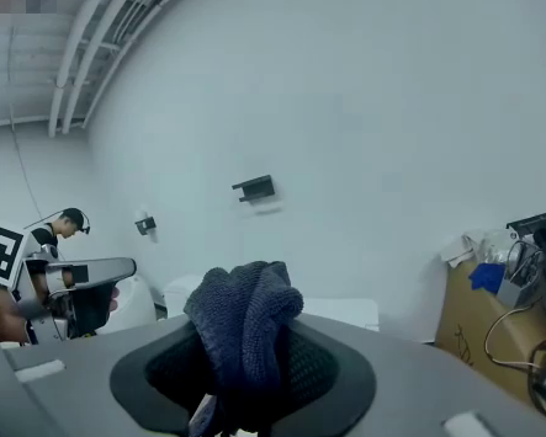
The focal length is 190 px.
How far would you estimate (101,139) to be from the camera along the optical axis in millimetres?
1441

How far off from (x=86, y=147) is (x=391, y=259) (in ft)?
10.68

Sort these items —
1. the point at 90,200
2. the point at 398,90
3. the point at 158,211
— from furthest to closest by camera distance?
the point at 90,200, the point at 158,211, the point at 398,90

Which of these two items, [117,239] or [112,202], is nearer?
[112,202]

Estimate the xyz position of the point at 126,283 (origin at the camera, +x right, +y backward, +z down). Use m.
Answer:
(-1.450, -1.451, 0.672)

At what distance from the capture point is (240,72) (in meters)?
0.76

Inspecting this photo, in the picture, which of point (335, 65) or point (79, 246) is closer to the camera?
point (335, 65)

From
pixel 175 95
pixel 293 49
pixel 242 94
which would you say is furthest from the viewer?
pixel 175 95

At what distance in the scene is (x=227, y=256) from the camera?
45.45 inches

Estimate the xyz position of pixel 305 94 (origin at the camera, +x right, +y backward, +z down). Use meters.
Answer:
(0.149, -0.702, -0.523)

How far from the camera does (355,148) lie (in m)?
0.70

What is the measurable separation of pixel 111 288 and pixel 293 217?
2.613 feet

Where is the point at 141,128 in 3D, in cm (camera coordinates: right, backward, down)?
(-101.7, -114.5, -72.3)

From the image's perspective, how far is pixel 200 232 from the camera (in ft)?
3.90

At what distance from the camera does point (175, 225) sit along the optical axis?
1283 millimetres

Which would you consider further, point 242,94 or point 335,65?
point 242,94

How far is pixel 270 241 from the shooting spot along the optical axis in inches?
39.13

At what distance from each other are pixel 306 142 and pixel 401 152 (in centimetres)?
38.2

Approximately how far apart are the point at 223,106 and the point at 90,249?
87.67 inches

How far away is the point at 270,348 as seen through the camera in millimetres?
78

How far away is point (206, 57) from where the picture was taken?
78.9cm

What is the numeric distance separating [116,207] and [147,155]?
100.0cm

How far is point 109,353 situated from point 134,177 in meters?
1.79
